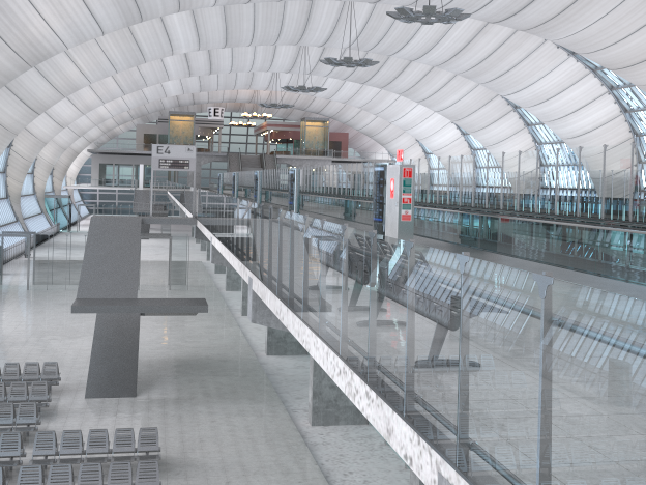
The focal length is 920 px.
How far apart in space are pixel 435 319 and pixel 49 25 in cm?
4356

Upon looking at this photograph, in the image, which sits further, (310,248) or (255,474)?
(255,474)

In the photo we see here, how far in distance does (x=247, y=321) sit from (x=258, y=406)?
16.3 metres

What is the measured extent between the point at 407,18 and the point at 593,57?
17.9 m

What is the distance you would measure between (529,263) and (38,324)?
29443mm

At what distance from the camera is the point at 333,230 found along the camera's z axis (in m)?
7.76

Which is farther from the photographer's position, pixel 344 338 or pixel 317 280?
pixel 317 280

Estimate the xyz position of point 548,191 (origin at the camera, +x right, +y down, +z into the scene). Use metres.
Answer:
(4.53, -1.03, 18.23)

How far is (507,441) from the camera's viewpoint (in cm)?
391

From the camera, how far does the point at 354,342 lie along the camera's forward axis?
22.6 feet

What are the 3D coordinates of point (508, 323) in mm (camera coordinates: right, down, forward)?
(792, 346, 3901)

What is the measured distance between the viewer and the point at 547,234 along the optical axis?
1468 centimetres

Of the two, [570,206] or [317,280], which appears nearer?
[317,280]

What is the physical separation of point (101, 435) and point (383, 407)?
51.3 feet

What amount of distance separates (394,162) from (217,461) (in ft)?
41.2

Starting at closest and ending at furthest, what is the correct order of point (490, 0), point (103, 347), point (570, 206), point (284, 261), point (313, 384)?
1. point (284, 261)
2. point (570, 206)
3. point (313, 384)
4. point (103, 347)
5. point (490, 0)

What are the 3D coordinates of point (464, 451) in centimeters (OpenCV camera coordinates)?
(68, 100, 446)

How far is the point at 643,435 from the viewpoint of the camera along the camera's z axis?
9.25 feet

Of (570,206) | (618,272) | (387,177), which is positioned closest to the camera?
(618,272)

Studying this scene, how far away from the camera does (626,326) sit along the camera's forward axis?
9.57 feet

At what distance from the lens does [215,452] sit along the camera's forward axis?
22017 mm

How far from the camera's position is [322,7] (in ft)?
206

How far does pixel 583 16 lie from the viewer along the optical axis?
4980 centimetres
